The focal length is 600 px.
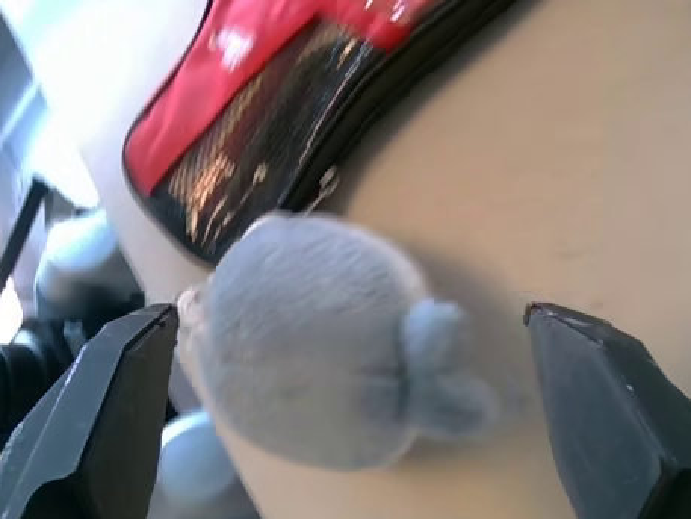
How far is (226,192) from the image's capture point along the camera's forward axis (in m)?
0.24

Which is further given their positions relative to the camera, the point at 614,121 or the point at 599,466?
the point at 614,121

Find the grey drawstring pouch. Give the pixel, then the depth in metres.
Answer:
(303,344), 0.167 metres

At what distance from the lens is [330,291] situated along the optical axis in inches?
6.66

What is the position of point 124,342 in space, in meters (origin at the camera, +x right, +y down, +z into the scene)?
(-0.037, 0.014, 0.097)

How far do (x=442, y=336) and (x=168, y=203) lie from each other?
149 mm

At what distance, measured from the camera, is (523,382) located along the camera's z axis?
18.6 cm

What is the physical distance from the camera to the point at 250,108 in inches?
9.73

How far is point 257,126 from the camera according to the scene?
243 millimetres

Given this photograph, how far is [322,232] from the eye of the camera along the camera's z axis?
176 millimetres

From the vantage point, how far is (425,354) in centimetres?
16.4

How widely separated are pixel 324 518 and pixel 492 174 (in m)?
0.14

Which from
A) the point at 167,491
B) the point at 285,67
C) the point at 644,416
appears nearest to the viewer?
the point at 644,416

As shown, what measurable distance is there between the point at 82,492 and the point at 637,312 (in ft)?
0.51

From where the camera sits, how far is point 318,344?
167 millimetres

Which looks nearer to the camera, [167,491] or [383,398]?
[383,398]

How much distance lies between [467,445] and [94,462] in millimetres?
140

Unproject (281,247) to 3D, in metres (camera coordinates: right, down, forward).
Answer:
(-0.019, -0.003, 0.174)
